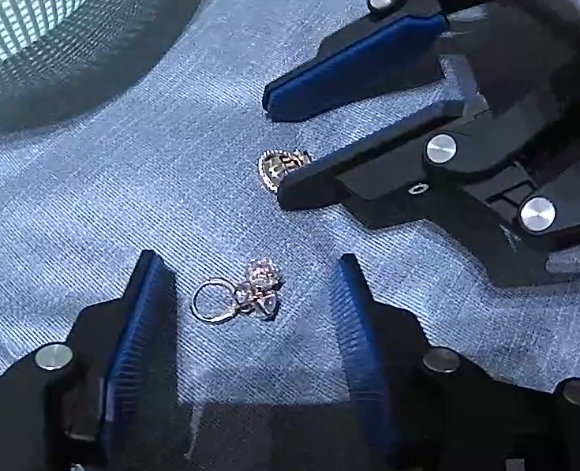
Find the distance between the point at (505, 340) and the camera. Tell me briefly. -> 11.8cm.
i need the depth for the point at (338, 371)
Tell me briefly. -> About 11.3cm from the camera.
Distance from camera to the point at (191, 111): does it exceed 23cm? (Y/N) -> N.
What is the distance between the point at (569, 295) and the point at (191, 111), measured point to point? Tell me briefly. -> That's roughly 12.6cm.
